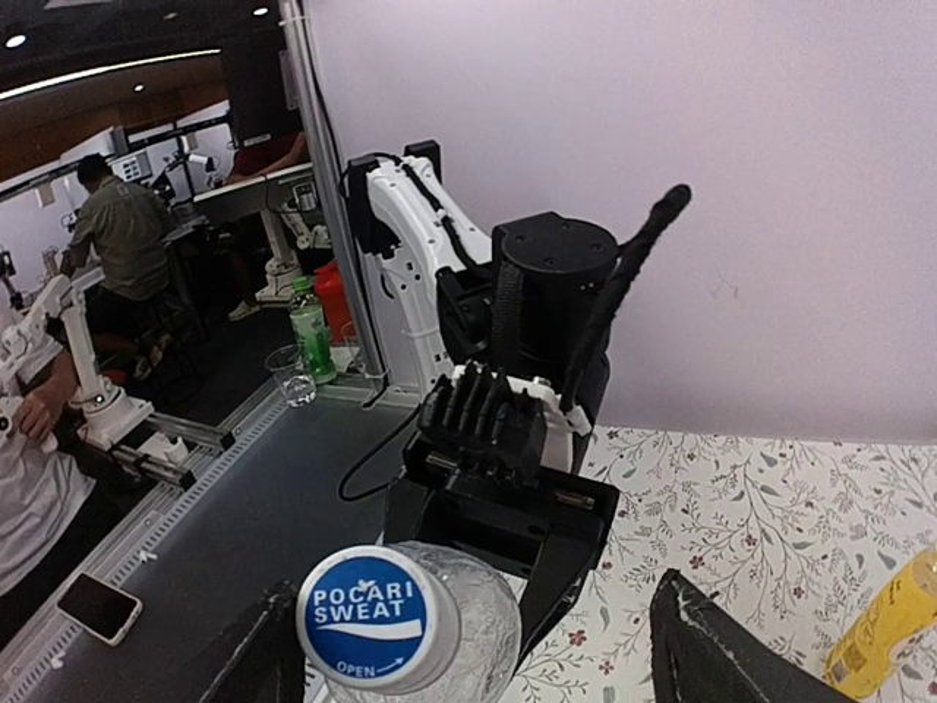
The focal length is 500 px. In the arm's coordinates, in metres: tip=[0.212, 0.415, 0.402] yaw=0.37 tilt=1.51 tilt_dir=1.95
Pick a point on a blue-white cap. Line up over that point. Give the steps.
Blue-white cap: at (378, 623)
Where the gripper would land: (483, 627)
Offset right in the image: about -0.018 m
Offset up in the image: about -0.007 m
Image right, in the arm's axes = (cos(yaw), sin(yaw)) = (cos(0.37), sin(0.37)) = (0.932, 0.362)
Image up, in the arm's axes = (-sin(yaw), cos(yaw)) = (-0.362, 0.932)
Move = offset right * image right + offset up * image up = -0.018 * (0.932, 0.362) + (-0.007) * (-0.362, 0.932) = (-0.014, -0.013) m
New position = tip + move = (0.212, 0.415) + (-0.014, -0.013) = (0.198, 0.402) m
Length of the move = sqrt((-0.014)^2 + (-0.013)^2) = 0.019 m
Lined up before moving (within 0.02 m)? 0.019 < 0.02, so yes
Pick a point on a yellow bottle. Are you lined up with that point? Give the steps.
Yellow bottle: at (854, 652)
Where the gripper would land: (483, 627)
Offset right in the image: about 0.288 m
Offset up in the image: about 0.068 m (as if seen from straight overhead; perspective puts the point's pixel below the landing spot)
Image right, in the arm's axes = (cos(yaw), sin(yaw)) = (cos(0.37), sin(0.37)) = (0.932, 0.362)
Image up, in the arm's axes = (-sin(yaw), cos(yaw)) = (-0.362, 0.932)
Move = offset right * image right + offset up * image up = 0.288 * (0.932, 0.362) + 0.068 * (-0.362, 0.932) = (0.244, 0.168) m
New position = tip + move = (0.212, 0.415) + (0.244, 0.168) = (0.456, 0.583) m
Length of the move = sqrt(0.244^2 + 0.168^2) = 0.296 m
Lined up (within 0.02 m)? 0.296 >= 0.02, so no
